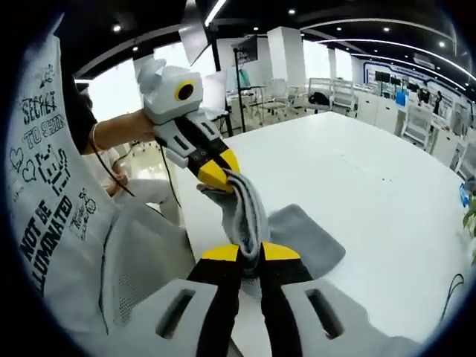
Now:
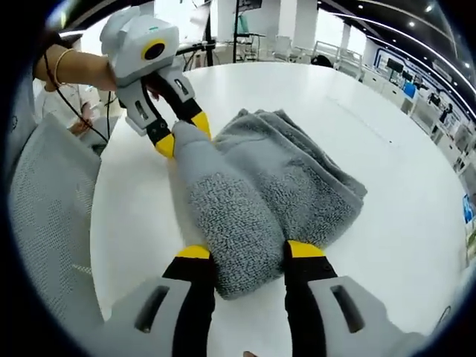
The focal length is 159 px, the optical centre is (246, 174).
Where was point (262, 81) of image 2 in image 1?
[286, 153]
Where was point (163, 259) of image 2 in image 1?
hidden
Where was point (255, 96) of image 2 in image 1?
[288, 172]
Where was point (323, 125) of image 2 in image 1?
[336, 187]
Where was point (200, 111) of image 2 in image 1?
moved
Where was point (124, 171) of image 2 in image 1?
[222, 240]
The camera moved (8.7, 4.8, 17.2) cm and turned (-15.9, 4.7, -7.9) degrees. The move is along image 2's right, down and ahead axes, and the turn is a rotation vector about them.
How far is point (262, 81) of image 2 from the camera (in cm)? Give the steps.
Match in image 1: (286, 153)
Lens distortion: too large to triangulate
Estimated depth ≈ 41.3 cm
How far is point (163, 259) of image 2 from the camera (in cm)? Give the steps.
Match in image 1: hidden, so can't triangulate
Estimated depth ≈ 11.9 cm
